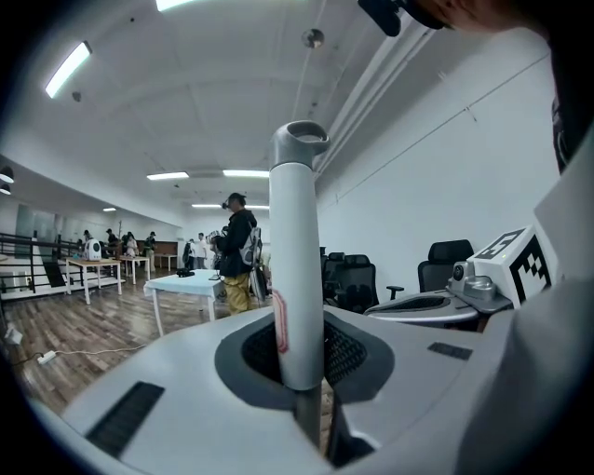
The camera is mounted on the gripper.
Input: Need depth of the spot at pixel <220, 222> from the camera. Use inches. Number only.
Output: 217.1
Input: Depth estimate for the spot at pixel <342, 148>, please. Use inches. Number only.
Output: 101.5
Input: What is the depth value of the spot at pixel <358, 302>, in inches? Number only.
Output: 59.6
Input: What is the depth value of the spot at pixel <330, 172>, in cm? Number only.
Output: 316.6
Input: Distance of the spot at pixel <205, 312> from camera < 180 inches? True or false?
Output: True
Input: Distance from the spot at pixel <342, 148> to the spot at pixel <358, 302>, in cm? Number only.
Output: 286.1
